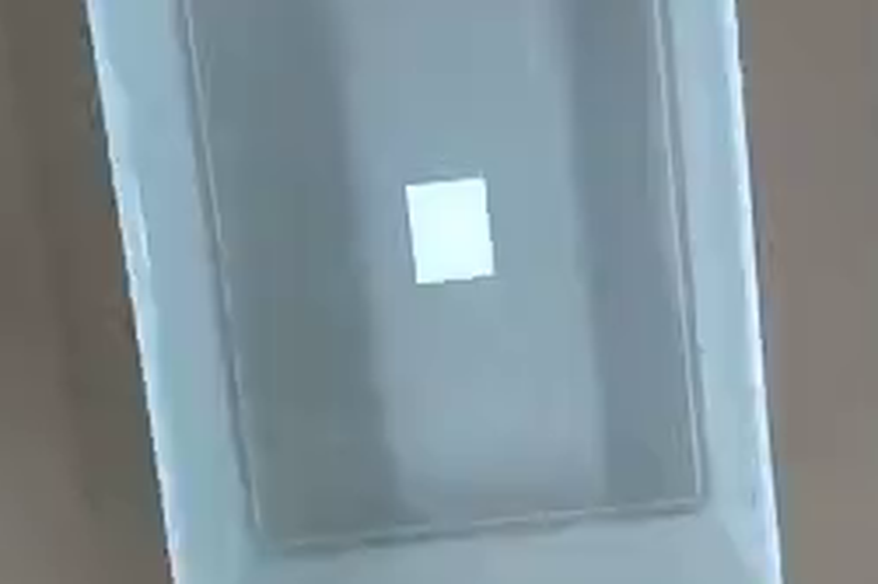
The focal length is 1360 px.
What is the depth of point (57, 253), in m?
0.620
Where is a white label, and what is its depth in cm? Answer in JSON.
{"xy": [452, 246], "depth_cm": 61.9}
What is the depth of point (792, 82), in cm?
60.6
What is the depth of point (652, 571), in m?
0.584
